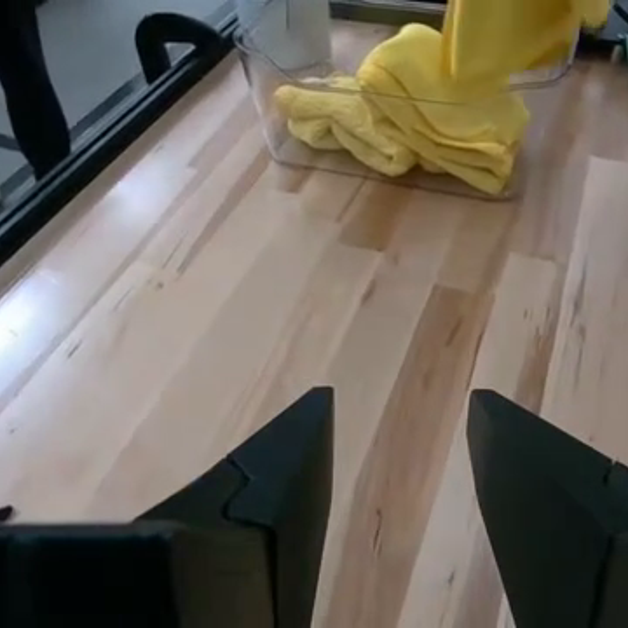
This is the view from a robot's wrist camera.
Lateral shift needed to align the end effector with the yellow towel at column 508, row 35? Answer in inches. right 3.8
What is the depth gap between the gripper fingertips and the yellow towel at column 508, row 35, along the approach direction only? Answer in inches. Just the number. 14.1
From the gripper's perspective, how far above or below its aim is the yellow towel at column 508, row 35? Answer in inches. up 4.3
